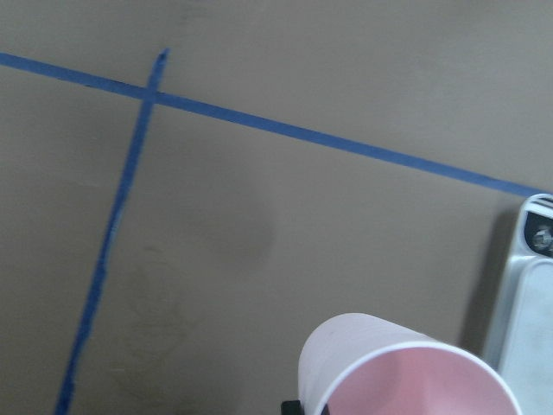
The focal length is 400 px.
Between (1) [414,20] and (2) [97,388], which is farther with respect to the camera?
(1) [414,20]

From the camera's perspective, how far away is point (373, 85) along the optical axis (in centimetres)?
34.8

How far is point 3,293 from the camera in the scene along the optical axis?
0.307 meters

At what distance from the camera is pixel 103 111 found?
0.322 m

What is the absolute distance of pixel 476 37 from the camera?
1.181 ft

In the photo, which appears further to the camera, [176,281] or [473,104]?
[473,104]

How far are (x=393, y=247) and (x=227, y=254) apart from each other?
5.52 inches

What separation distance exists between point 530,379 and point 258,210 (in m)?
0.253

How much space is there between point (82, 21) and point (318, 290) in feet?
0.956

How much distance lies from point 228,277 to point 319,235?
82mm

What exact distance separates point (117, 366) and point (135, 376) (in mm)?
16

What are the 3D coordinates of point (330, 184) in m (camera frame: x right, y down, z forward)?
(0.045, -0.021, 0.339)

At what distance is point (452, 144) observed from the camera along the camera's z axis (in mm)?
353

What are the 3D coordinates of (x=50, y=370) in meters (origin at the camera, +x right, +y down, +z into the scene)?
(-0.174, 0.123, 0.308)

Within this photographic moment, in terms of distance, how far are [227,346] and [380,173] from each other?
0.192 metres

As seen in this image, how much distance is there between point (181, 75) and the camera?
0.330m

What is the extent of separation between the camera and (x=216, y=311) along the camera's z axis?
324 mm

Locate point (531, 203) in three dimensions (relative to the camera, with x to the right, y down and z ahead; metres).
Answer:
(0.214, -0.005, 0.337)

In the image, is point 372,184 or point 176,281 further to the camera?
point 372,184

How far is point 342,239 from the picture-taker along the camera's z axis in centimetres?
33.8

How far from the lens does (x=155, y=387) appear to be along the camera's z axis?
1.035 ft
